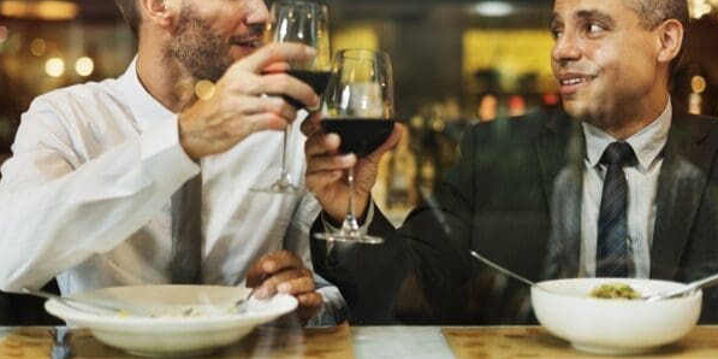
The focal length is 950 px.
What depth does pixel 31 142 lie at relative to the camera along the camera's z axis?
176 centimetres

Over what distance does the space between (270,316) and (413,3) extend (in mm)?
864

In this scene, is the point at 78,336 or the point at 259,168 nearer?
the point at 78,336

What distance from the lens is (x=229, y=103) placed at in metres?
1.42

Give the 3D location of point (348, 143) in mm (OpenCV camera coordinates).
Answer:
(-17, -56, 1483)

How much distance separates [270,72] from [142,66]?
57 cm

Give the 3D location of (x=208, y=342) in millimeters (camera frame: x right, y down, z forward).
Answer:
(-212, 230, 1334)

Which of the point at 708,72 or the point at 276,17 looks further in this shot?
the point at 708,72

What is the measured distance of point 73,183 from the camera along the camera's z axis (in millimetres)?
1520

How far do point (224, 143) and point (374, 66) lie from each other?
26cm

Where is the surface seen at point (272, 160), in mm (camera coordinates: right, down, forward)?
(-176, -38, 1921)

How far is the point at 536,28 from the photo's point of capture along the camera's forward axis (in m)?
1.93

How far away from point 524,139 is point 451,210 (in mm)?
217

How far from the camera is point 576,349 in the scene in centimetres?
142

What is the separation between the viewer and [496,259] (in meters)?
2.01

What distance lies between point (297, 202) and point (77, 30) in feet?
1.86

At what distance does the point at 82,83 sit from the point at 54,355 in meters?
0.69

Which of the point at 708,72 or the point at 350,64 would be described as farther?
the point at 708,72

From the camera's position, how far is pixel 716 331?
5.11 ft

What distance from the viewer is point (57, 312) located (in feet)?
4.35

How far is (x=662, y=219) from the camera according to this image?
6.28ft
